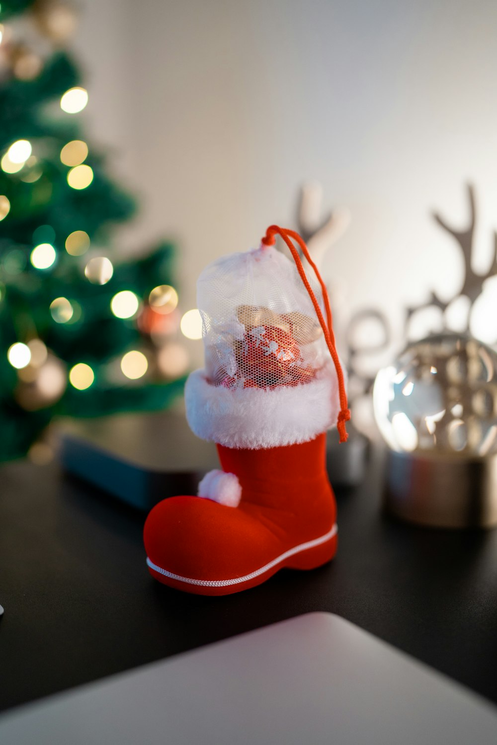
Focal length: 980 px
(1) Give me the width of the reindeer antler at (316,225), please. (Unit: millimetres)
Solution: 35 mm
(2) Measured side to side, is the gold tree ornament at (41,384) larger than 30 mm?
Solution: Yes
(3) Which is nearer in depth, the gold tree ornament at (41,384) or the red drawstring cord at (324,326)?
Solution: The red drawstring cord
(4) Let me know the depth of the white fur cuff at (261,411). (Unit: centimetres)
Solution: 45 cm
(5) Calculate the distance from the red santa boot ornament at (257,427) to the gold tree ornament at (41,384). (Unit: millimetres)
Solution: 695 mm
